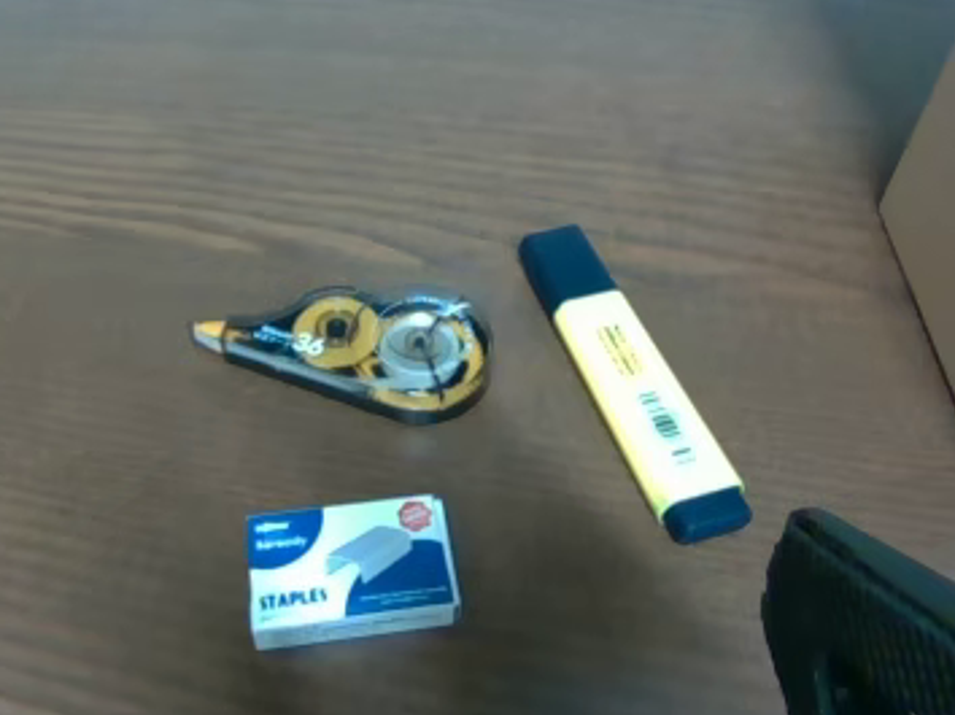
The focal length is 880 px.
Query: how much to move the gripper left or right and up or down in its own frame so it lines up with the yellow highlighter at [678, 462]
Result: Aligning the claw with the yellow highlighter at [678, 462] in gripper coordinates takes 89 millimeters right and 88 millimeters down.
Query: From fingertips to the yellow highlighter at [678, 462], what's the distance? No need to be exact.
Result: From the end effector fingertips to the yellow highlighter at [678, 462] it is 174 millimeters.
